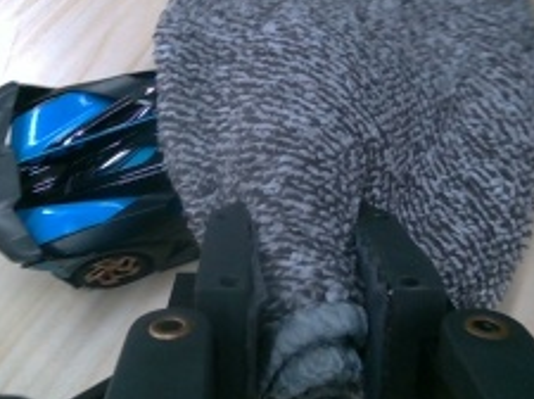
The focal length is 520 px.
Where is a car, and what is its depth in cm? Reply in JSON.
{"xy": [72, 195], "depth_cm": 15.4}
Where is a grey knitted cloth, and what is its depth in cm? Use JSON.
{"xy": [352, 67], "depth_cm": 11.4}
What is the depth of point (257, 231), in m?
0.097
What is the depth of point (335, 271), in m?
0.091
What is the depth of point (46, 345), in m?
0.161
